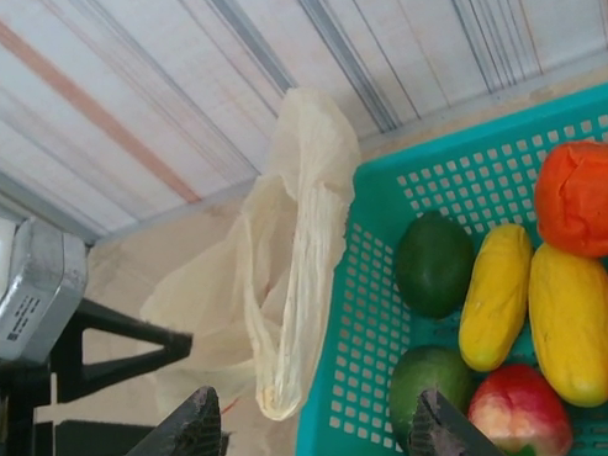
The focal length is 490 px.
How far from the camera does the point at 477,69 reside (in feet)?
1.762

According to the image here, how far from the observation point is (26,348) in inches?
6.93

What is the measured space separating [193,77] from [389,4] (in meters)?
0.251

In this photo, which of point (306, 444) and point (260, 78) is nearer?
point (306, 444)

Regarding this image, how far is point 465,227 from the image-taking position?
418 mm

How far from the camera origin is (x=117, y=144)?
0.726 meters

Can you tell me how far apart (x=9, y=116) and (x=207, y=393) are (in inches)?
30.26

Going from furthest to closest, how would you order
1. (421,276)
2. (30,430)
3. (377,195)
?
(377,195) > (421,276) > (30,430)

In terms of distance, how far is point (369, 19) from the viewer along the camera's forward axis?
513 mm

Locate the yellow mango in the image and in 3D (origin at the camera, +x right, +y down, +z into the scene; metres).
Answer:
(570,321), at (0.165, 0.058, 0.293)

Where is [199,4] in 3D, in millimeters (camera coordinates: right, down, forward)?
(-112, -238, 529)

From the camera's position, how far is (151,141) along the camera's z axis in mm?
708

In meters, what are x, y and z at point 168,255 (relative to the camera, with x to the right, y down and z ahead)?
(-0.201, 0.042, 0.723)

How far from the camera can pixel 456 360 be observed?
33.0 centimetres

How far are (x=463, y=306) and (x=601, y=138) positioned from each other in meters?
0.158

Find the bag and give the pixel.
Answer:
[294,240]

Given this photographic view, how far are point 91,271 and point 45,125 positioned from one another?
0.843 feet

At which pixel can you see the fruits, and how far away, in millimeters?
(522, 407), 286 millimeters

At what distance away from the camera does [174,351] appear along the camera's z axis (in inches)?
11.05

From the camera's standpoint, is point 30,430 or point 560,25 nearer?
point 30,430
